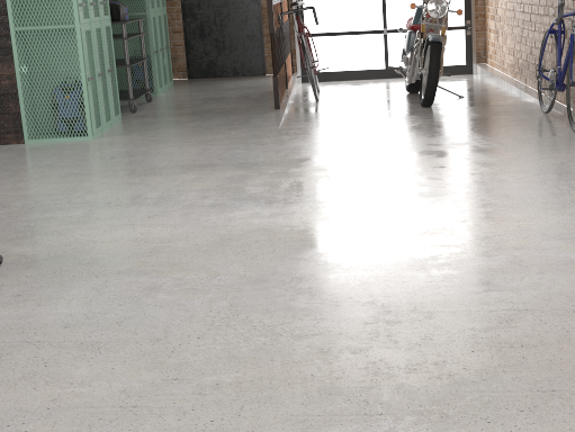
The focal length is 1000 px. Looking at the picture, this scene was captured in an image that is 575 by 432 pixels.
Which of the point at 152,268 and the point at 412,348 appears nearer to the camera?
the point at 412,348

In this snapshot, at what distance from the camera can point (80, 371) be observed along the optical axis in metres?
3.17

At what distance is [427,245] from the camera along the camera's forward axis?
169 inches

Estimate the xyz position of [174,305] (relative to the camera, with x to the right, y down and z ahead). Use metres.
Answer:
(-0.41, 0.33, 3.75)

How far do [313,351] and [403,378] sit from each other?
0.38 meters

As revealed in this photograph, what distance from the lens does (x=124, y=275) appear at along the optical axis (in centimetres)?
421

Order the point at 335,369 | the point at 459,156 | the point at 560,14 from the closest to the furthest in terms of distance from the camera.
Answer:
the point at 335,369
the point at 459,156
the point at 560,14

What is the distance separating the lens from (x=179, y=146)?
748 cm

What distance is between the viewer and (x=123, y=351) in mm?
3319

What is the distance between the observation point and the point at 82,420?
2816 mm

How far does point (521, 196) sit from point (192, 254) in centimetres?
178

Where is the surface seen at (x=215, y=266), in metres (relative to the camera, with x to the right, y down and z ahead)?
(-0.30, 0.21, 4.24)

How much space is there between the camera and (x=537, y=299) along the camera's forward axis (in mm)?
3485

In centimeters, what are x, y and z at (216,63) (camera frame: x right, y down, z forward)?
(-89, -195, 1288)

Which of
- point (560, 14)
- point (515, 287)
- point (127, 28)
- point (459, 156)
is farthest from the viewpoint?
point (127, 28)

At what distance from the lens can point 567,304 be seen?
134 inches

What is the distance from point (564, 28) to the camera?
7633mm

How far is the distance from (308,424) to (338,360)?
17.8 inches

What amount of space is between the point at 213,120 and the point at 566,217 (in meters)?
4.71

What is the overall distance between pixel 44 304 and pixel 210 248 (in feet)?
2.88

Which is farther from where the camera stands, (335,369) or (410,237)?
(410,237)

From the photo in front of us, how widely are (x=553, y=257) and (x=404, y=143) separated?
10.1 ft
